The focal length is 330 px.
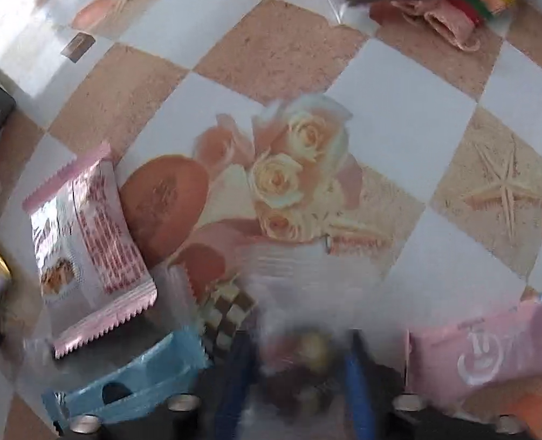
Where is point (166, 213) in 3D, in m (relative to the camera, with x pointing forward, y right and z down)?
(0.136, -0.044, -0.003)

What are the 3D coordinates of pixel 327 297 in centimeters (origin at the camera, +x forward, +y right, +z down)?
(12.2, 2.1, 2.9)

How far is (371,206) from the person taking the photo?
0.424ft

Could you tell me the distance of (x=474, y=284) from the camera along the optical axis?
0.119m

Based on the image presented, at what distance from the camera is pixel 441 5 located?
0.452 feet

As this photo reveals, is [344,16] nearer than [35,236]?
No

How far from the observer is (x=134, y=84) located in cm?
15.2

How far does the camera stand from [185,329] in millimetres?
111

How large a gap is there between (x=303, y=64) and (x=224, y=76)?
0.122 feet

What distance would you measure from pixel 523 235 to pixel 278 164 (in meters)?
0.117

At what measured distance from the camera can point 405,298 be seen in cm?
12.1

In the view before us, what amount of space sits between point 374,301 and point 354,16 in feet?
0.472

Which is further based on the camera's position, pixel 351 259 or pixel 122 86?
pixel 122 86

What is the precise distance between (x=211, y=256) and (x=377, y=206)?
70 mm

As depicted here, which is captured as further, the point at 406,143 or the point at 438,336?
the point at 406,143

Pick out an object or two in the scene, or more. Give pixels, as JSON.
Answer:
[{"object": "clear-wrapped snack", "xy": [301, 361]}]

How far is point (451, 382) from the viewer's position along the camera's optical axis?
0.328 feet

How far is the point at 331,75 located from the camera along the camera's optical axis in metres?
0.143
